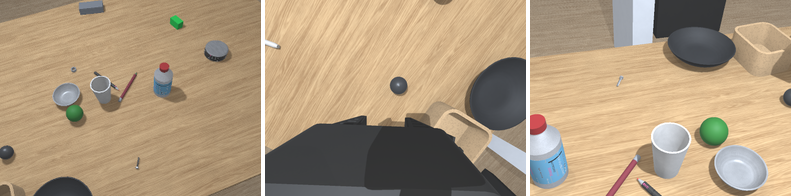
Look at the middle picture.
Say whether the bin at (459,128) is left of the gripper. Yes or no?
no
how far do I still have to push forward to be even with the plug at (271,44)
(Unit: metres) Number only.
0.137
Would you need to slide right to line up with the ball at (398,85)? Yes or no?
yes
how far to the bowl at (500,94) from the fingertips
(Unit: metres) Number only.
0.357
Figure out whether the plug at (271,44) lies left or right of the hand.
left
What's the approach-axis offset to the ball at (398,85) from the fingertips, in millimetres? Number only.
125
